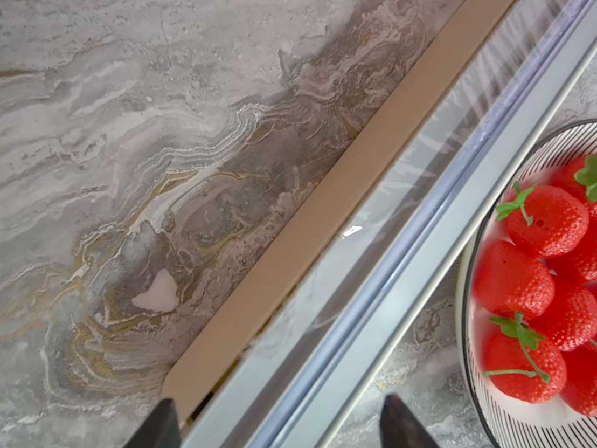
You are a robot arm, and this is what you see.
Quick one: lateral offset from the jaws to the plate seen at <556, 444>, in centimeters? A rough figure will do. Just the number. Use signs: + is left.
-17
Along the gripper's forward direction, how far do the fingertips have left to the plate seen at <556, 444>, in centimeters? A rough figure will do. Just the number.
8
